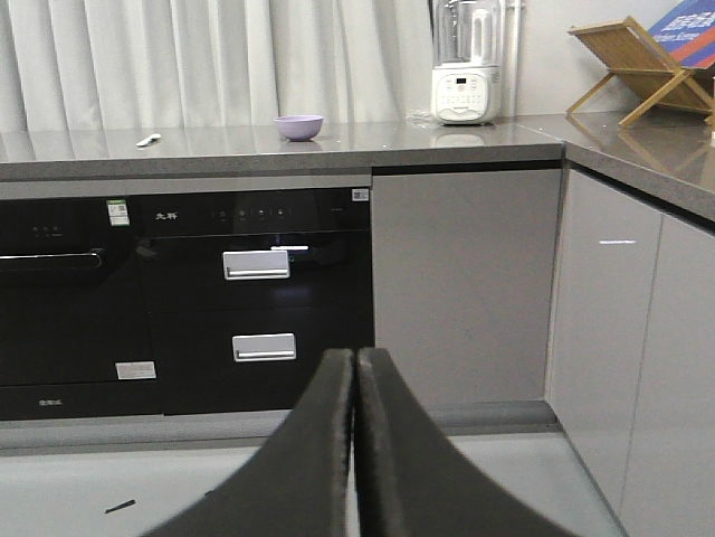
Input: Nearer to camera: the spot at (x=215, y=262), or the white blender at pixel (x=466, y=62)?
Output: spot at (x=215, y=262)
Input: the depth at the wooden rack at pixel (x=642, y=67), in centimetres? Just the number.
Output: 156.4
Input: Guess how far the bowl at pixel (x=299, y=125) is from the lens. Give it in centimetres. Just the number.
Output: 142.4
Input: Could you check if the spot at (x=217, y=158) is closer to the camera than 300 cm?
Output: yes
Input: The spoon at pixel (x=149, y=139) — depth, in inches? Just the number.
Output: 60.6
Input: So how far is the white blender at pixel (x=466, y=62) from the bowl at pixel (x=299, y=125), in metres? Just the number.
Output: 0.565
